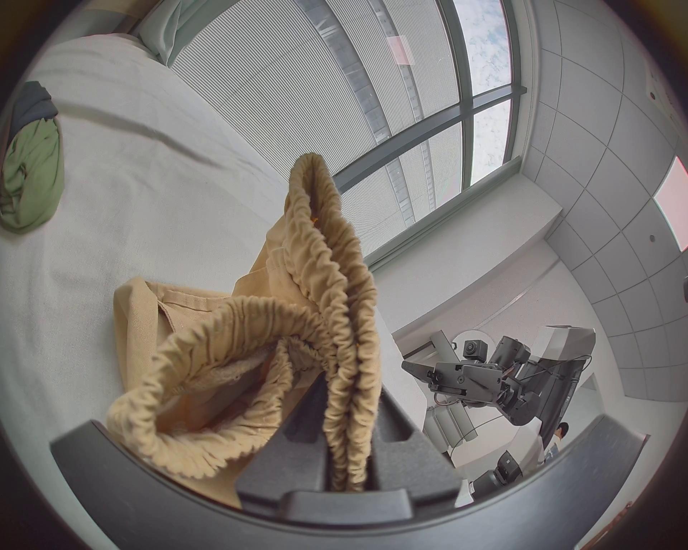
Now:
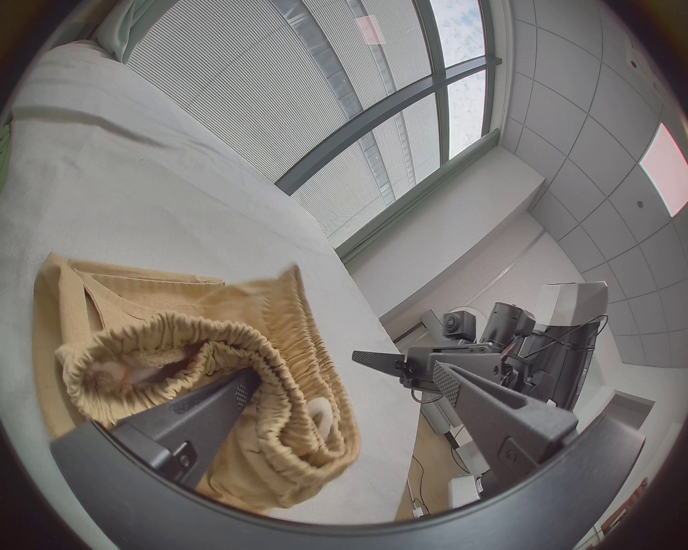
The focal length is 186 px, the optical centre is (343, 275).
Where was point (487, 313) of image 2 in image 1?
[496, 340]
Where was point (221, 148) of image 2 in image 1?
[262, 166]
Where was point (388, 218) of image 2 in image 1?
[408, 238]
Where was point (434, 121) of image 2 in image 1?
[458, 145]
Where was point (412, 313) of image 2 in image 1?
[423, 331]
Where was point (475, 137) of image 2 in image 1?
[496, 162]
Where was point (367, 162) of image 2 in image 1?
[390, 181]
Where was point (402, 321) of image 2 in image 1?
[413, 339]
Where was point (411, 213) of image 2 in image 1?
[430, 235]
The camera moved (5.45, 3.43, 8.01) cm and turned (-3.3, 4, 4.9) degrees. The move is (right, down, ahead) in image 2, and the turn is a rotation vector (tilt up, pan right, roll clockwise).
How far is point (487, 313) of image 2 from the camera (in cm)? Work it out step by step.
Match in image 1: (496, 340)
Lens distortion: too large to triangulate
Depth by eye ≈ 203.7 cm
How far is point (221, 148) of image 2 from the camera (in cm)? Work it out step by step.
Match in image 1: (262, 166)
Lens distortion: too large to triangulate
Depth by eye ≈ 62.7 cm
